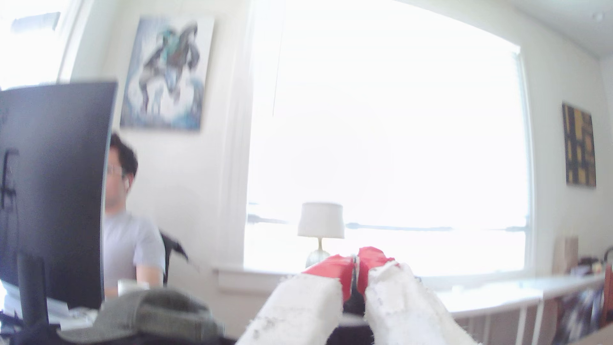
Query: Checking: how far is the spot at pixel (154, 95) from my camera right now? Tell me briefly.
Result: The camera is 1.70 m from the spot at pixel (154, 95).
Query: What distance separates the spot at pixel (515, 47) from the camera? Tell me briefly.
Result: 2.23 m, roughly.
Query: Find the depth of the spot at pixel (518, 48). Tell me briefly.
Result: Its depth is about 2.23 m.
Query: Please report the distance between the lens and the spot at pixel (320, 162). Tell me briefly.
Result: Roughly 1.91 m from the viewpoint.
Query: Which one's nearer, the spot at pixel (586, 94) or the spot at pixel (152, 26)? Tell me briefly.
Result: The spot at pixel (152, 26) is nearer the lens.
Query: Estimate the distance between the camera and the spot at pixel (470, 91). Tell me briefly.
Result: Around 2.12 m.
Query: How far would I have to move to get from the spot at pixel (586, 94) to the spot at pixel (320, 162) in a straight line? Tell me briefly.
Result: Somewhere around 2.26 m.
